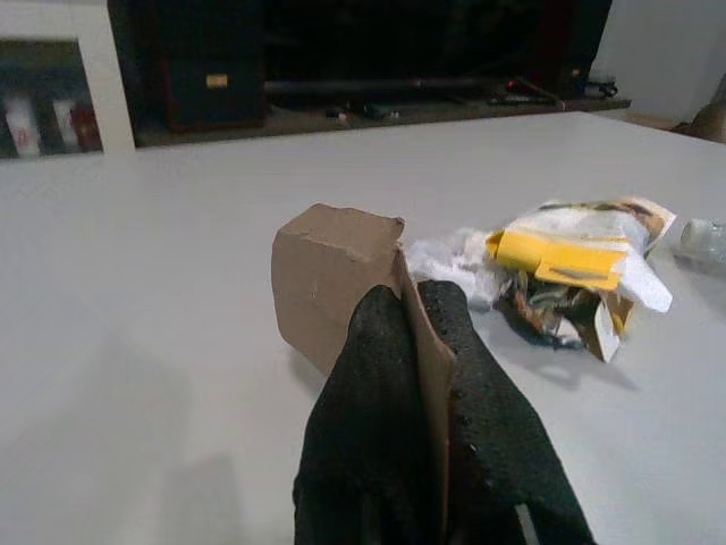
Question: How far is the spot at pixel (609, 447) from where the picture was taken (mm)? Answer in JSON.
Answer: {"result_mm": 215}

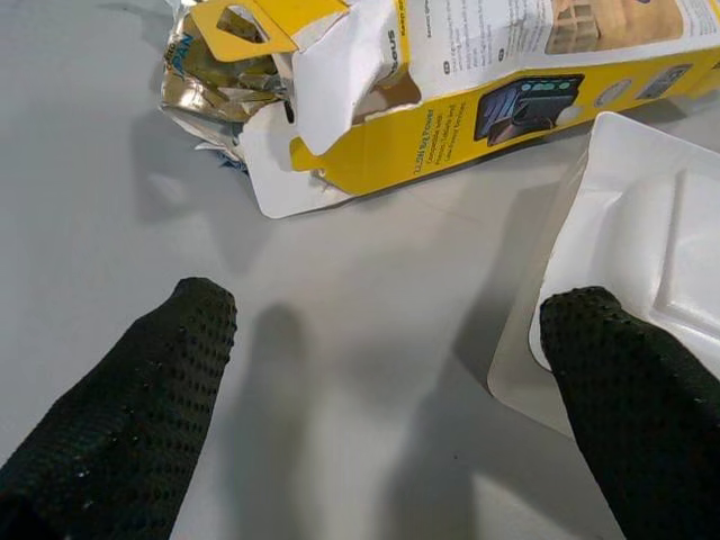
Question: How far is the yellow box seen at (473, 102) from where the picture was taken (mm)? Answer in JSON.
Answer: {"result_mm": 136}

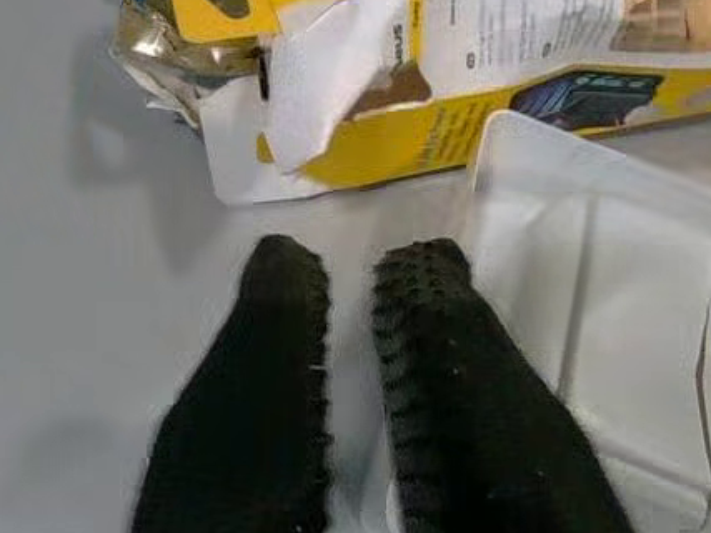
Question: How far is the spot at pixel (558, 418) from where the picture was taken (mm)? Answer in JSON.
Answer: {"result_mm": 69}

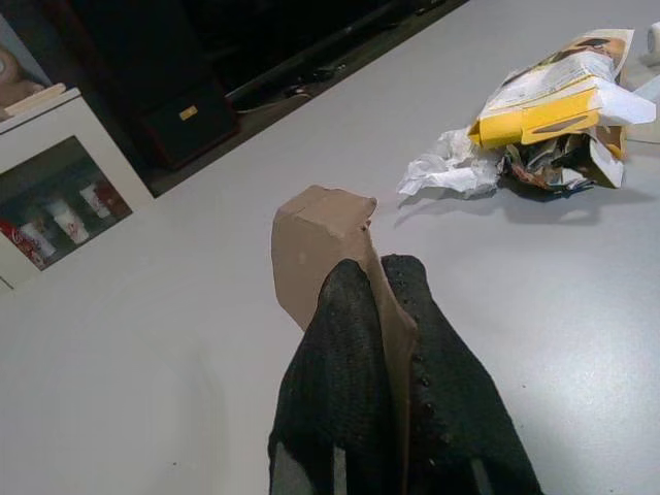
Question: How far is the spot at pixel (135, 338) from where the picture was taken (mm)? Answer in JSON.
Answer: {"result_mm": 340}

